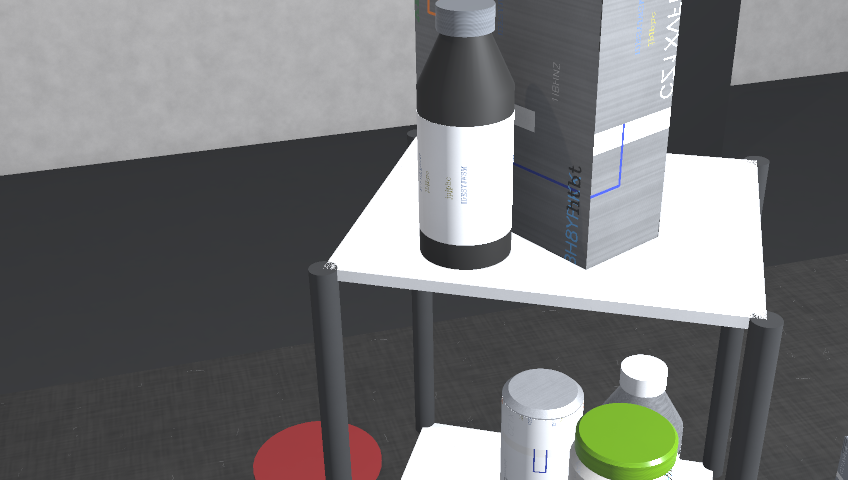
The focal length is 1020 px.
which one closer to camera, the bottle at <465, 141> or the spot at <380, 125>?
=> It's the bottle at <465, 141>.
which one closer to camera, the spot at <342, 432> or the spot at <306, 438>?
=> It's the spot at <342, 432>.
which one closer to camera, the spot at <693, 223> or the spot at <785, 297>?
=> It's the spot at <693, 223>.
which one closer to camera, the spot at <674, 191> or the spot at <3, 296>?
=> It's the spot at <674, 191>.
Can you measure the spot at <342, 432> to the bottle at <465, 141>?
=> 19.7 centimeters or so.
